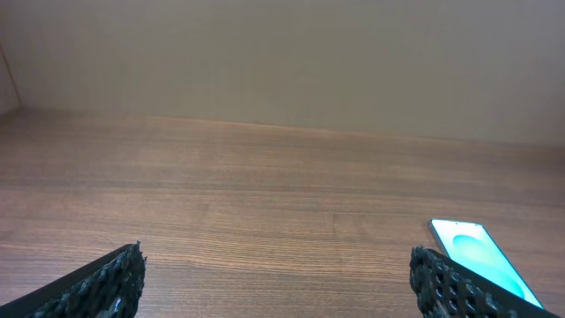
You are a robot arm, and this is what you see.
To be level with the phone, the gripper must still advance 19.7 centimetres.
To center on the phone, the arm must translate right.
